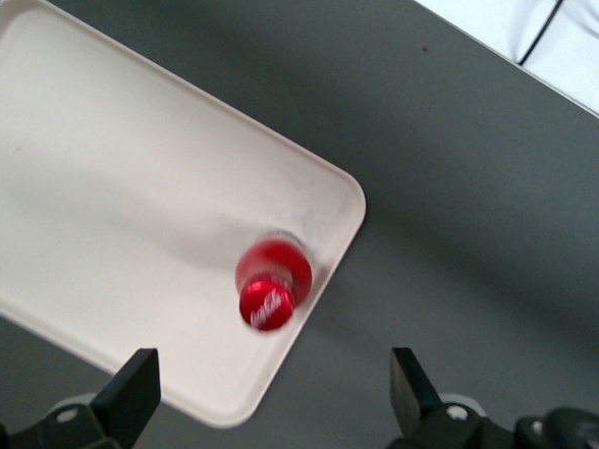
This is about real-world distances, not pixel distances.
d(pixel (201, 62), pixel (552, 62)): 0.340 metres.
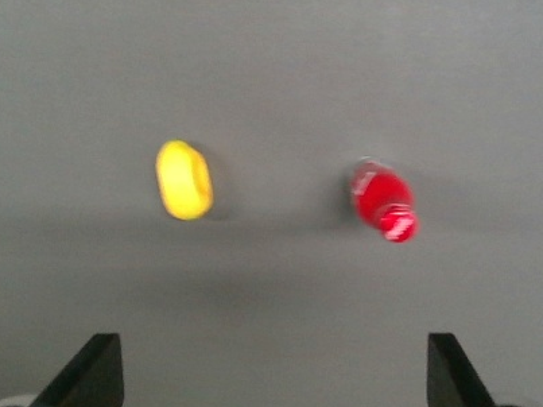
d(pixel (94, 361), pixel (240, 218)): 0.464 metres.
